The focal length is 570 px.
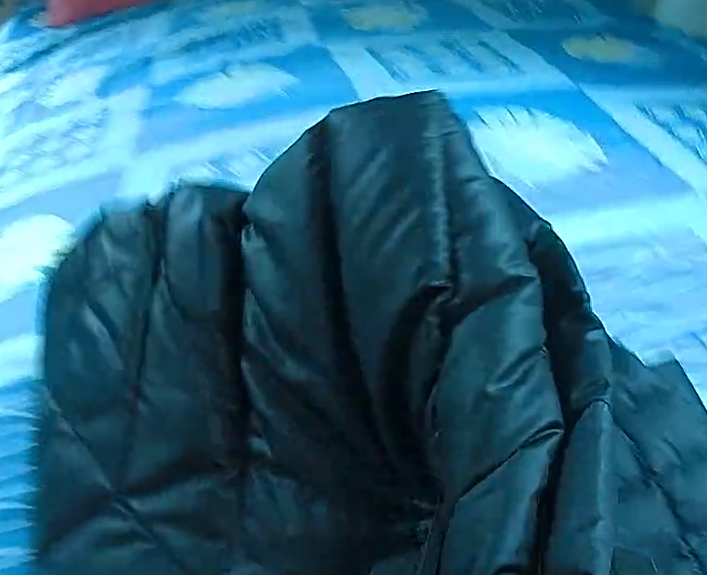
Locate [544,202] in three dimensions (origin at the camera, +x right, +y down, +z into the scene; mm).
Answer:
(149, -70, 432)

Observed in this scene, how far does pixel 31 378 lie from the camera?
34.9 centimetres

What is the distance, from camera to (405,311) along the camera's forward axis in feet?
0.403

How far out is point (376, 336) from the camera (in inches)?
4.99

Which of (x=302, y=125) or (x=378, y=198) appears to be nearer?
(x=378, y=198)

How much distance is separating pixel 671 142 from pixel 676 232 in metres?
0.162

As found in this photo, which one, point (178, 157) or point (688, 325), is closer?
point (688, 325)

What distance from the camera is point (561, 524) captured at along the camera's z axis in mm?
82

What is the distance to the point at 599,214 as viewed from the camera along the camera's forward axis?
1.366ft

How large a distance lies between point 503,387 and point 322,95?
0.544 meters

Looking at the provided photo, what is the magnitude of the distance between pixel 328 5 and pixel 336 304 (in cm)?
87.3

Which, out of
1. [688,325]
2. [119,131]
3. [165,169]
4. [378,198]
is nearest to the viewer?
[378,198]

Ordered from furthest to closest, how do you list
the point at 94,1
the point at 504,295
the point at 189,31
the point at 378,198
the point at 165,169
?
the point at 94,1, the point at 189,31, the point at 165,169, the point at 378,198, the point at 504,295

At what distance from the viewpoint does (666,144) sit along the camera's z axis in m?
0.493

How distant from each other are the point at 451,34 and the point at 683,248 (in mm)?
486

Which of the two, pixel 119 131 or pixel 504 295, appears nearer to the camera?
pixel 504 295

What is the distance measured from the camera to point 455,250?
125 millimetres

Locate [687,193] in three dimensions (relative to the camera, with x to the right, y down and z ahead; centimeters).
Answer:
(28.3, -9.1, 43.1)

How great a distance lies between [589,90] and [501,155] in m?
0.200

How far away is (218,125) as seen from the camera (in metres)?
0.570

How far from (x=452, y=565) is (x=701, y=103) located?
0.680m

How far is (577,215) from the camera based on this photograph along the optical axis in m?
0.417

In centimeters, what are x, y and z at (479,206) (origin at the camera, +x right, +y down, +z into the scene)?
(2.9, -1.9, 12.9)
